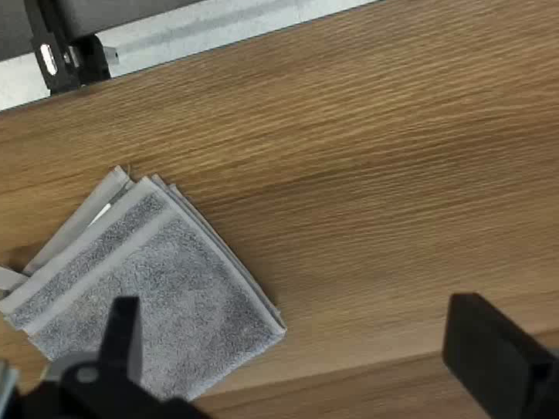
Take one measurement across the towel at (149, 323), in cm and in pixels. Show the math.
Actual size ≈ 17.2 cm
Edges: (70, 224), (203, 390)
Apparent size = √((203 − 70)² + (390 − 224)²) = 213 px
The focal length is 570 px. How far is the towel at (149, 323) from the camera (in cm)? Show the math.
Depth = focal length × actual size ÷ apparent size = 570 × 17.2 ÷ 213 = 46.0 cm
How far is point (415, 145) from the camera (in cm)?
42.1
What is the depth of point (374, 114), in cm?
41.5
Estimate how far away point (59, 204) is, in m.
0.454
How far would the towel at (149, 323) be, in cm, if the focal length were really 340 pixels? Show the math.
Depth = focal length × actual size ÷ apparent size = 340 × 17.2 ÷ 213 = 27.5 cm
